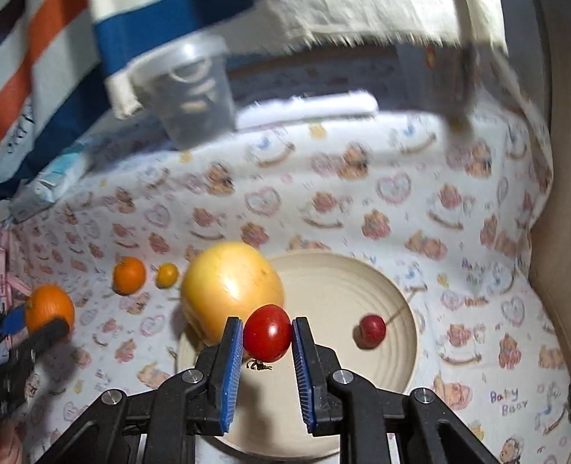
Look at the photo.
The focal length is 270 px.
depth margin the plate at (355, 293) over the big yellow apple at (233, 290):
6 cm
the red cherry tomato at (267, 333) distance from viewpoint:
11 cm
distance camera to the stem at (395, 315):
21 cm
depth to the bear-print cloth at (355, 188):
26 cm
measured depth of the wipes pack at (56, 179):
29 cm
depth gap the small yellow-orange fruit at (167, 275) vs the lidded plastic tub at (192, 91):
8 cm
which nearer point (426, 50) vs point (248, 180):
Point (426, 50)
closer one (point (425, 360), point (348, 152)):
Point (425, 360)
